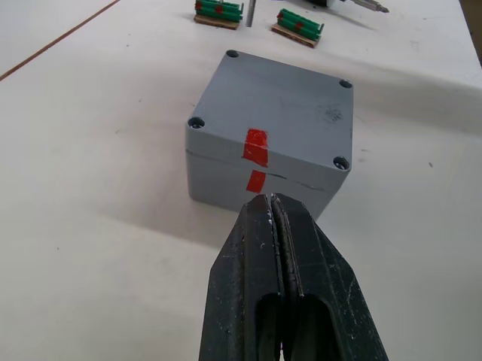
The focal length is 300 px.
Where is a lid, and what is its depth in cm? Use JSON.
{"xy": [282, 105], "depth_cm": 14.7}
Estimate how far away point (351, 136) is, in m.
0.14
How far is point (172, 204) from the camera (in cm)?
16.6
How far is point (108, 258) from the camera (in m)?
0.14
